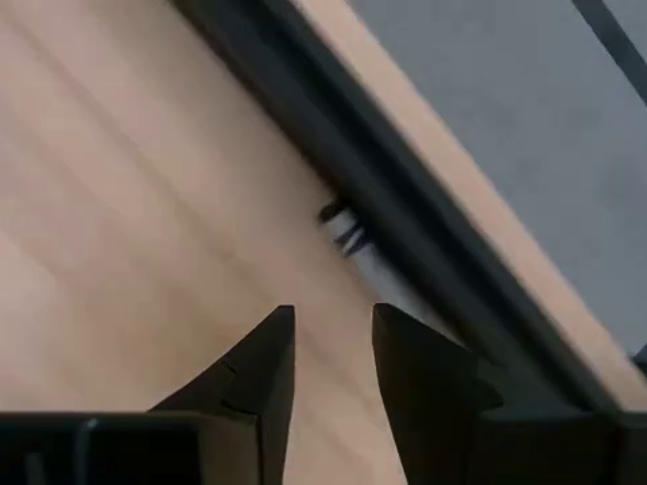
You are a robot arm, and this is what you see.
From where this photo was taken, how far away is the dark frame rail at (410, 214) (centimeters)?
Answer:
The depth is 12.1 centimeters.
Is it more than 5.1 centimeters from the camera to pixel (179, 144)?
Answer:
yes
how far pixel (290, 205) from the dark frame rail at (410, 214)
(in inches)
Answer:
Around 1.4 inches.
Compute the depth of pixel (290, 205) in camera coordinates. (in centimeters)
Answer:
Its depth is about 13.1 centimeters.
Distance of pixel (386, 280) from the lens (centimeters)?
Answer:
I'd say 13.4 centimeters.
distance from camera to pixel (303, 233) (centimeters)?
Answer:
Depth: 13.2 centimeters.
